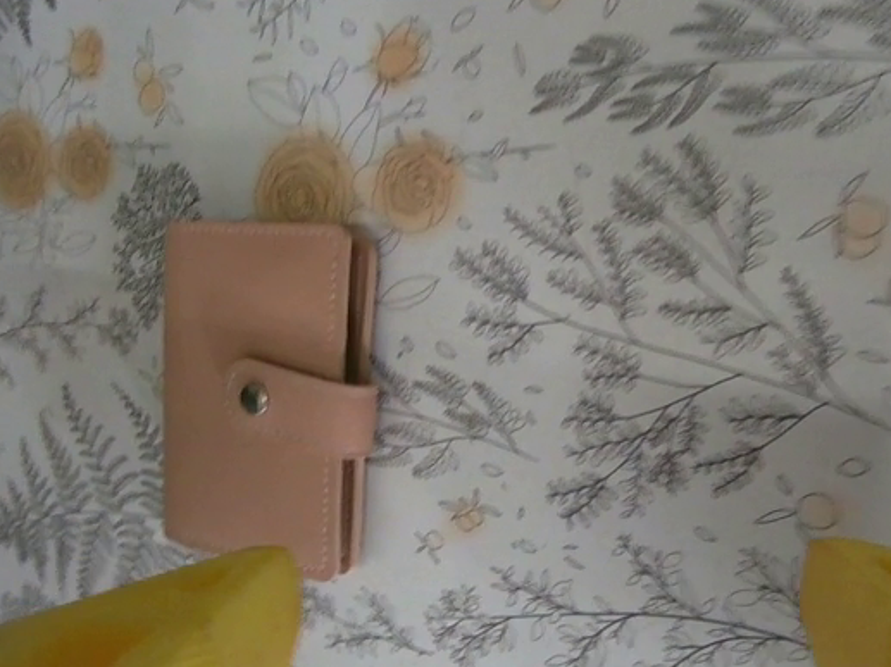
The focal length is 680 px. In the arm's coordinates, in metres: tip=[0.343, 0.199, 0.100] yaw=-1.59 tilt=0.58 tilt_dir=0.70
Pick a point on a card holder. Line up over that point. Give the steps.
Card holder: at (262, 397)
Going straight down, the gripper lands at: (679, 452)
Gap right in the image: about -0.114 m
Gap up in the image: about 0.014 m
Image right, in the arm's axes = (cos(yaw), sin(yaw)) = (cos(-1.59), sin(-1.59)) = (-0.019, -1.000)
Image up, in the arm's axes = (-sin(yaw), cos(yaw)) = (1.000, -0.019)
Move = gap right * image right + gap up * image up = -0.114 * (-0.019, -1.000) + 0.014 * (1.000, -0.019) = (0.016, 0.114) m
New position = tip + move = (0.343, 0.199) + (0.016, 0.114) = (0.359, 0.313) m
Distance to move = sqrt(0.016^2 + 0.114^2) = 0.115 m
Lined up before the move (within 0.02 m)? 0.115 >= 0.02, so no
